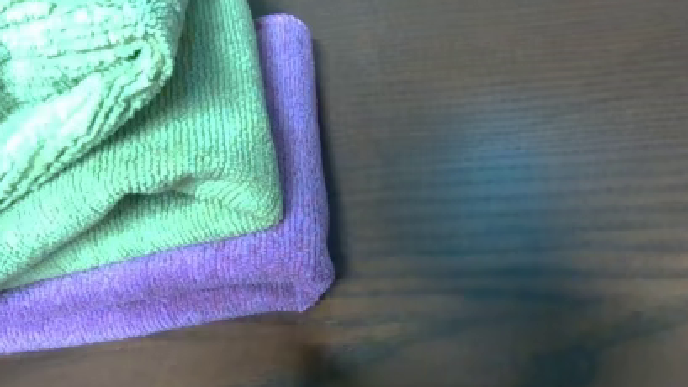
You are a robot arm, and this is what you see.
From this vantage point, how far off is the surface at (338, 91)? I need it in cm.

Looks like 23.8 cm.

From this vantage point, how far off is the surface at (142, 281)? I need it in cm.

Looks like 17.0 cm.

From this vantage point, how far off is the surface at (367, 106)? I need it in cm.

Looks like 23.1 cm.

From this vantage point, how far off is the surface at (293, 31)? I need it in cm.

Looks like 22.4 cm.

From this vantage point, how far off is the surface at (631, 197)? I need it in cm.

Looks like 19.0 cm.

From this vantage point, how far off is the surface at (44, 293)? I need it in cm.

Looks like 17.1 cm.

